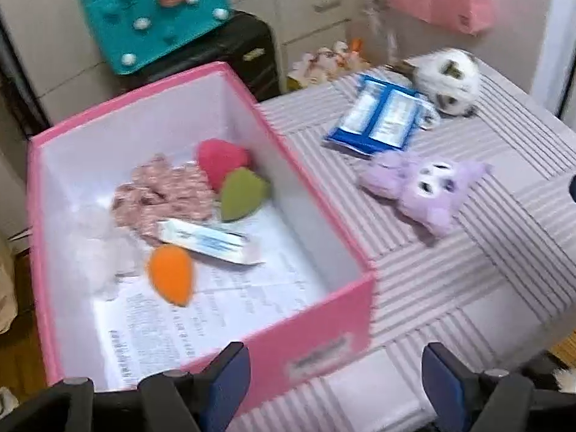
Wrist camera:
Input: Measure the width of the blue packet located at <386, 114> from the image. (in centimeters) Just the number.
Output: 7.2
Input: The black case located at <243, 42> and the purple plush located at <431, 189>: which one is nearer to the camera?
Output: purple plush
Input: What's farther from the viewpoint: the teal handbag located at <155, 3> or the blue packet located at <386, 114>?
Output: teal handbag
